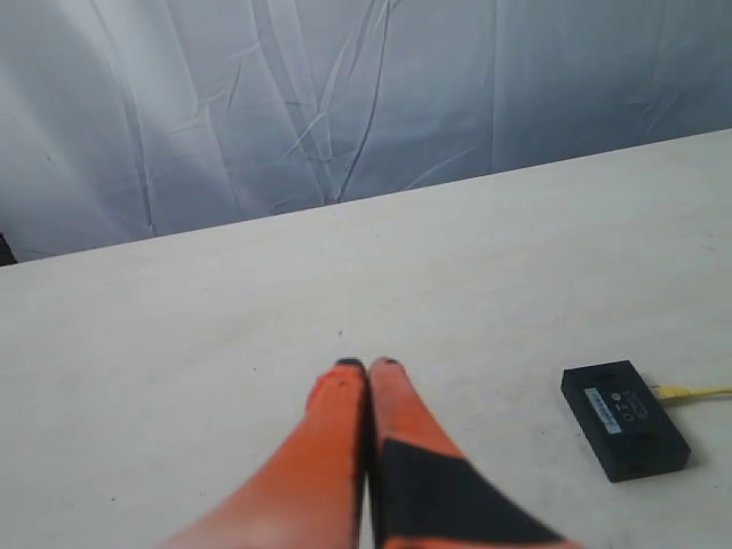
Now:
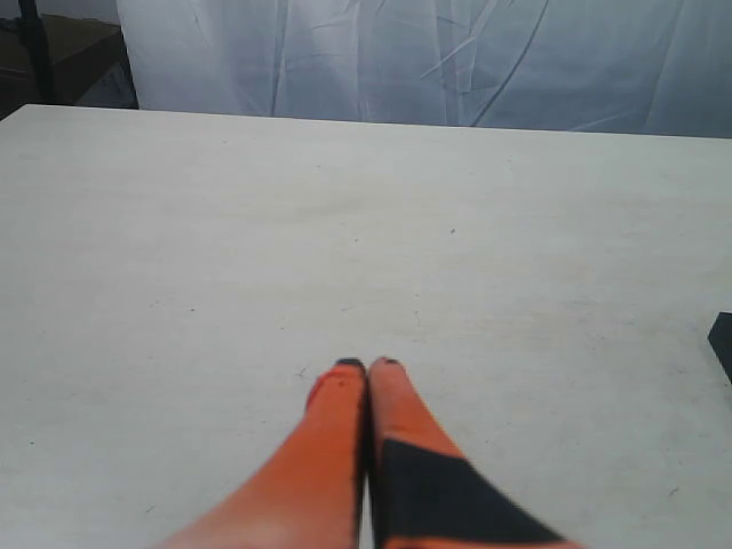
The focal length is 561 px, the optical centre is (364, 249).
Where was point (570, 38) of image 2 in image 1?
[408, 96]
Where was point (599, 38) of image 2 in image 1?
[434, 91]
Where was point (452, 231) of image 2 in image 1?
[340, 332]
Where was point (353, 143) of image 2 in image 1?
[235, 250]
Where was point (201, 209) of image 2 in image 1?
[100, 374]
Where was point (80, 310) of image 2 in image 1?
out of view
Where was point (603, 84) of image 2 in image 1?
[447, 127]
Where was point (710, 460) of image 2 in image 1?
[574, 516]
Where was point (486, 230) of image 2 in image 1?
[369, 322]
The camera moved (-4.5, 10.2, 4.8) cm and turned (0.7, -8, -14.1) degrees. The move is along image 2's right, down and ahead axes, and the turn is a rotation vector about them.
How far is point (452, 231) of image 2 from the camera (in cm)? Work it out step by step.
In image 1: (340, 332)
Lens distortion: small
With the camera's turn undone = (340, 332) rotated by (-0.7, 8, 14.1) degrees = (397, 340)
Parallax in y = 340 − 231 = 109 px
Pixels from centre = 340 − 249 = 91 px
Depth = (focal length × move down − pixels from centre × move ahead) ÷ parallax = (561 × 10.2 − 91 × 4.8) ÷ 109 = (5722.2 − 436.8) ÷ 109 = 5285.4 ÷ 109 = 48.5 cm
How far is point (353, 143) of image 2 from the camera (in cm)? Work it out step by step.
In image 1: (235, 250)
Lens distortion: small
With the camera's turn undone = (235, 250) rotated by (-0.7, 8, 14.1) degrees = (317, 235)
Parallax in y = 235 − 143 = 92 px
Pixels from centre = 235 − 249 = -14 px
Depth = (focal length × move down − pixels from centre × move ahead) ÷ parallax = (561 × 10.2 − (-14) × 4.8) ÷ 92 = (5722.2 − (-67.2)) ÷ 92 = 5789.4 ÷ 92 = 62.9 cm
